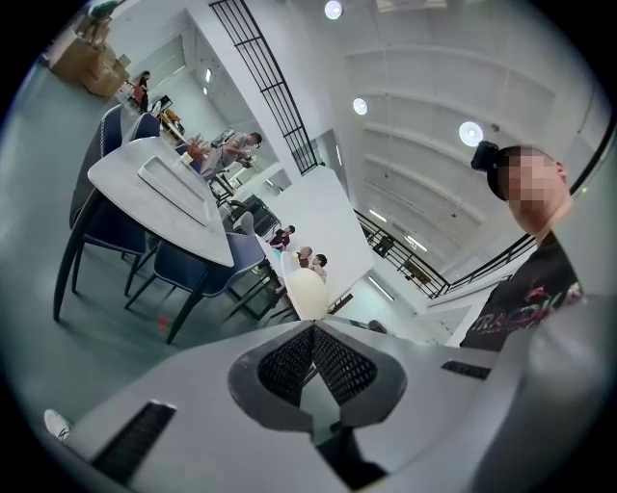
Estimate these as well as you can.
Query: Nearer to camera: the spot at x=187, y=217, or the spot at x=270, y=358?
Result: spot at x=270, y=358
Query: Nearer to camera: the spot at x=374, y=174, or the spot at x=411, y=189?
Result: spot at x=411, y=189
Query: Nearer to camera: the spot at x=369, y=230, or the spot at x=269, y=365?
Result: spot at x=269, y=365
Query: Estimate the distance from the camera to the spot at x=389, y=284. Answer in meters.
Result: 3.96
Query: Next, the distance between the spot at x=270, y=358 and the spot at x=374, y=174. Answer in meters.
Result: 7.04
